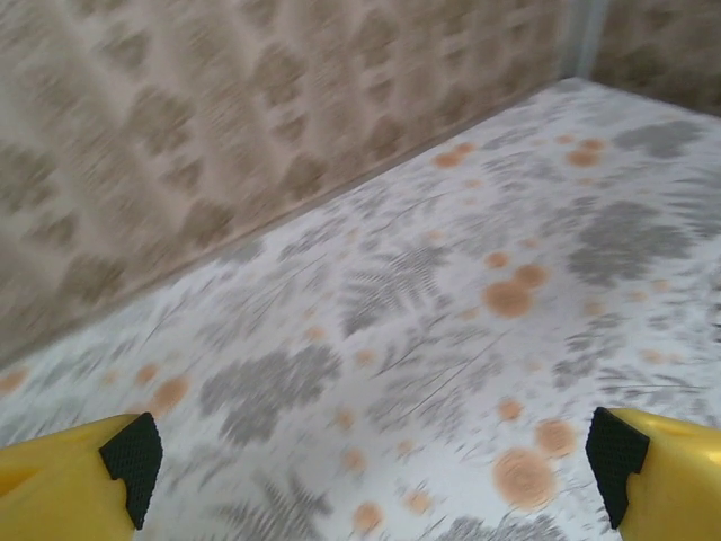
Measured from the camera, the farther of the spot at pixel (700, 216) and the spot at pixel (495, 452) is the spot at pixel (700, 216).
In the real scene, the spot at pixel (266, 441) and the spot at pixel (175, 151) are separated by 321 millimetres, point to point.
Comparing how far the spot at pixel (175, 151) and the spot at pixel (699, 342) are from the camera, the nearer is the spot at pixel (699, 342).
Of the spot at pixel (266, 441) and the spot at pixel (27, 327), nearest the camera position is the spot at pixel (266, 441).
